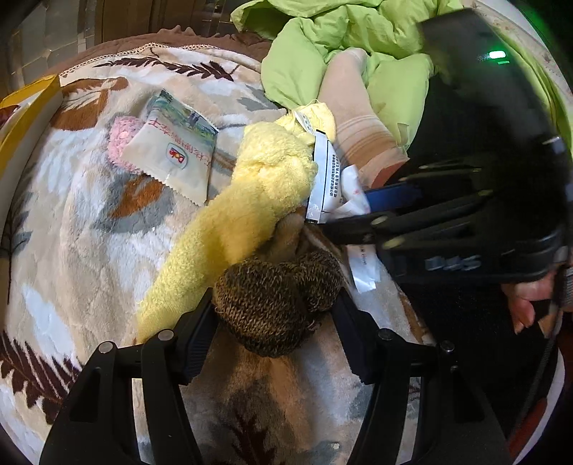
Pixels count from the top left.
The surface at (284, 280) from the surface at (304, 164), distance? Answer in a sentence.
Measured point to point, the surface at (284, 280) and the surface at (304, 164) are 0.08 m apart.
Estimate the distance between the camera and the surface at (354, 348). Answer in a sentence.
The surface at (354, 348) appears at a camera distance of 0.07 m.
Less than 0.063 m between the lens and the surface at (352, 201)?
no
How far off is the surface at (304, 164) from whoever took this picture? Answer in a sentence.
The surface at (304, 164) sits 0.14 m from the camera.
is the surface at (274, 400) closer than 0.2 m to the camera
yes
